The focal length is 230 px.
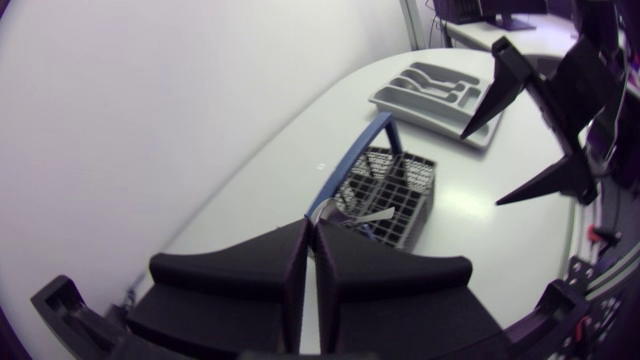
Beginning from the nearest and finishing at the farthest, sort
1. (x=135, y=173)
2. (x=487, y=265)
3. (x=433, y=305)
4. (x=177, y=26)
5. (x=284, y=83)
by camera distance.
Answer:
(x=433, y=305) < (x=487, y=265) < (x=177, y=26) < (x=135, y=173) < (x=284, y=83)

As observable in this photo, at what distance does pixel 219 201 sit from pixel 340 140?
0.42 metres

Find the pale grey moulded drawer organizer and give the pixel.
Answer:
(392, 101)

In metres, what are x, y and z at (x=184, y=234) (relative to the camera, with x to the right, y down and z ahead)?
(-0.408, 0.231, 0.628)

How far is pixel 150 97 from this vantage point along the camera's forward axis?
19.27 inches

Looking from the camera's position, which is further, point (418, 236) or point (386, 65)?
point (386, 65)

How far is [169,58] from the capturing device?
19.31 inches

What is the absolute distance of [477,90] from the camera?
19.46 inches

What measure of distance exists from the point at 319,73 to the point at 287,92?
0.556 ft

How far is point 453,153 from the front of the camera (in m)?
0.45

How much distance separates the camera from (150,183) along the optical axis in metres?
0.55

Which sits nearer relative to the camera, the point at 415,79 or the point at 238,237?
the point at 238,237

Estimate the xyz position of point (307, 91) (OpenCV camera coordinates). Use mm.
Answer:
(-12, -277, 846)

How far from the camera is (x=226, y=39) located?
0.58 meters

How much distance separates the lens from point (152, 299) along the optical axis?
0.03m

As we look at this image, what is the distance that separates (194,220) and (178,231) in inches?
3.34

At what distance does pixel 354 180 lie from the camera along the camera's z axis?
0.36 meters

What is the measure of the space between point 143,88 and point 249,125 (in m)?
0.37
